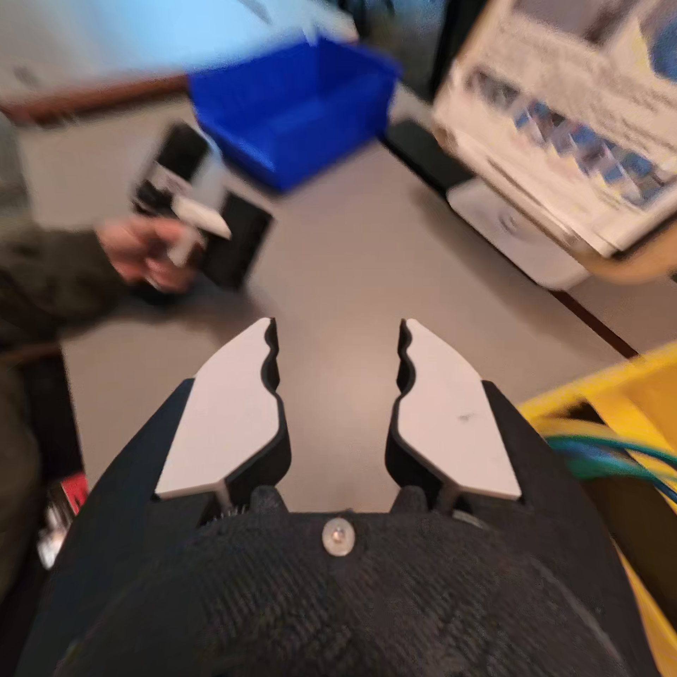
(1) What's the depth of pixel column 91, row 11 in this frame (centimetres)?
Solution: 68.9 centimetres
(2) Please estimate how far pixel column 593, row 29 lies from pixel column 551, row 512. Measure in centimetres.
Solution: 44.3 centimetres
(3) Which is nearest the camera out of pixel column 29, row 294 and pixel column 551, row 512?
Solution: pixel column 551, row 512
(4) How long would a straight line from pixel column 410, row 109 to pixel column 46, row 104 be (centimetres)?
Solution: 70.4 centimetres
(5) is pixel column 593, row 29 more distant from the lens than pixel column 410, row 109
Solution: no
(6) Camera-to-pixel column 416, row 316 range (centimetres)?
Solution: 37.2 centimetres
